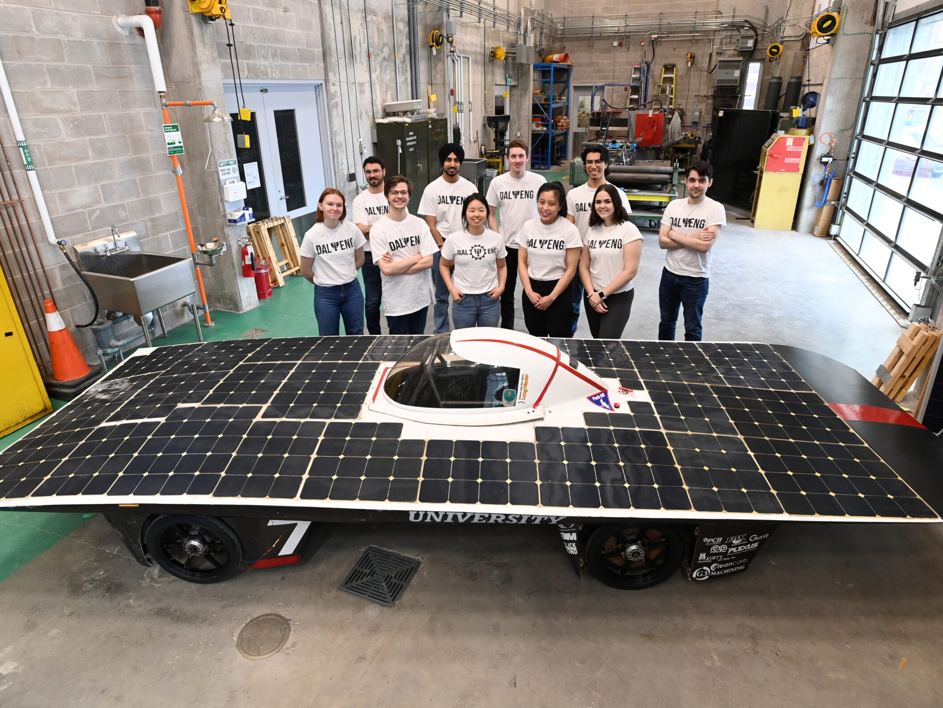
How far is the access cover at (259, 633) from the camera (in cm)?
248.7
